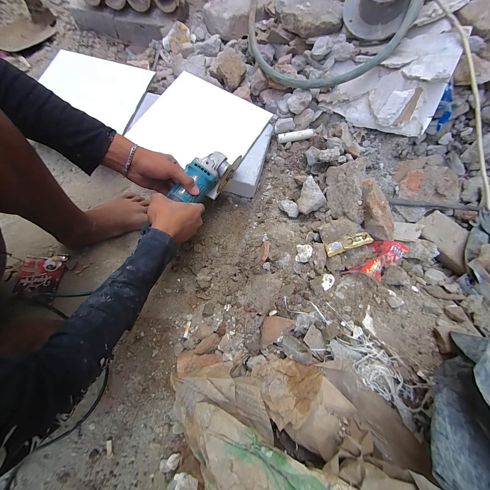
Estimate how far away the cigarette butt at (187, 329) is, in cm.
49.6
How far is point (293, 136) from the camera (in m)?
0.563
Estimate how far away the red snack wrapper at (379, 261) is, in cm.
40.9
